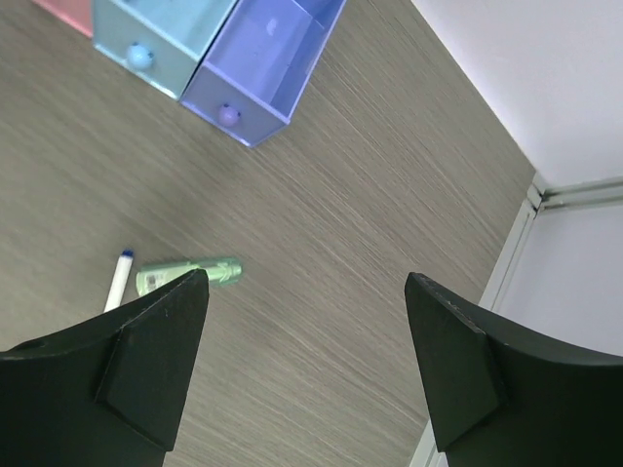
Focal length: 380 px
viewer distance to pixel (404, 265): 436 mm.
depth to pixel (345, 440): 382 mm.
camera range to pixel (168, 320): 108 mm.
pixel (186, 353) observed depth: 125 mm.
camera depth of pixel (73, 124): 287 mm.
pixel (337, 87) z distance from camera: 409 mm.
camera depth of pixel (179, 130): 326 mm.
